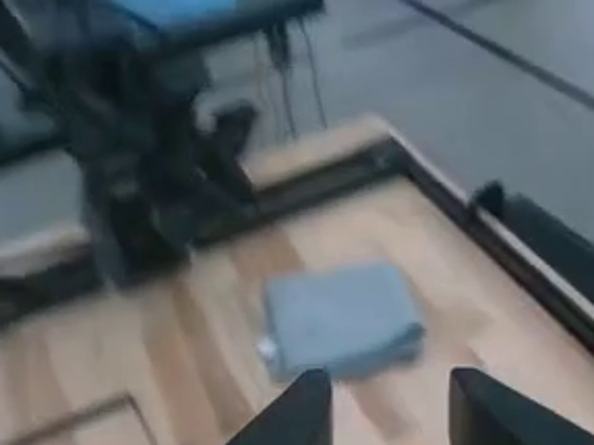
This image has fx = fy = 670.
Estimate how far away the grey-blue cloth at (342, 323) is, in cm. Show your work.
True size ≈ 16.5 cm
Edges: (267, 334), (418, 312)
Size in the image = √((418 - 267)² + (334 - 312)²) = 153 px
Depth = focal length · true size / size in the image = 670 · 16.5 / 153 = 72.3 cm
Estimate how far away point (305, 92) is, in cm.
300.2
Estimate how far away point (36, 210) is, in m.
2.60
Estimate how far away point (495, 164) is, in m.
2.38
